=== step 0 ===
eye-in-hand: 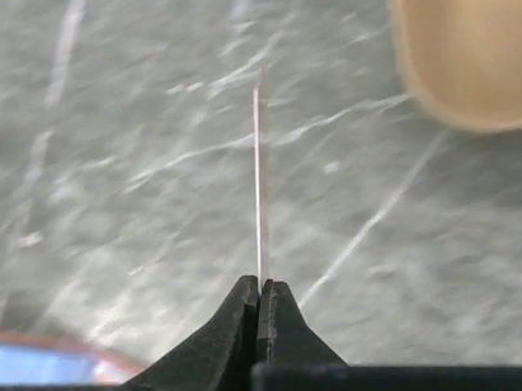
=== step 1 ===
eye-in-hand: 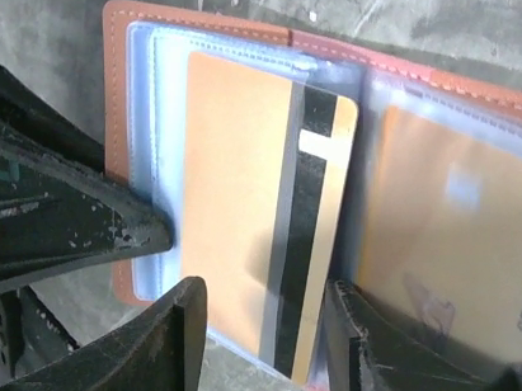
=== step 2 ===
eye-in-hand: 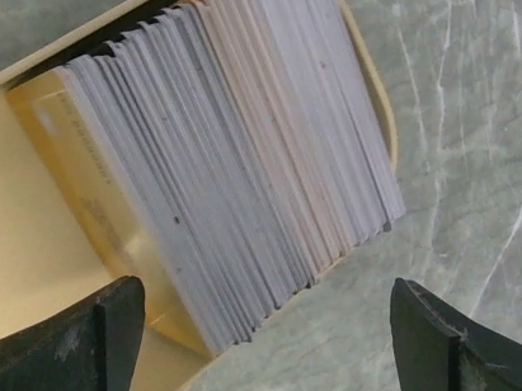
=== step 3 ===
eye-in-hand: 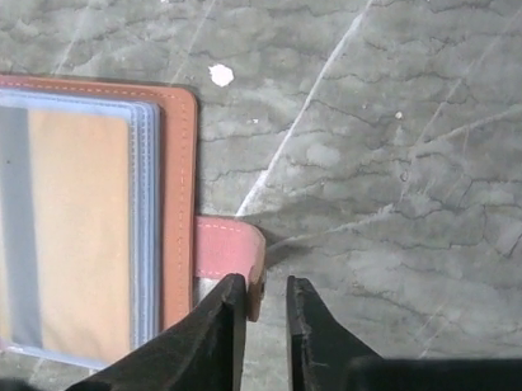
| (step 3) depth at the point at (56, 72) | 18.7 centimeters |
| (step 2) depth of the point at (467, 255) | 27.9 centimeters |
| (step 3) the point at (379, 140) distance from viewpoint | 16.5 centimeters |
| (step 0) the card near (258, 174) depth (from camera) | 29.1 centimeters |
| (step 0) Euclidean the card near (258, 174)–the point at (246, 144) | 1.7 centimeters |
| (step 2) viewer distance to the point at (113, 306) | 13.0 centimeters |
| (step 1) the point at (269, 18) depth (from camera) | 15.0 centimeters |
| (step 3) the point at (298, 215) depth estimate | 17.7 centimeters |
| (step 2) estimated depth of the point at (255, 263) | 15.6 centimeters |
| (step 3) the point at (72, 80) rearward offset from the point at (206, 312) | 7.0 centimeters |
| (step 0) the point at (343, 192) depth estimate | 28.1 centimeters |
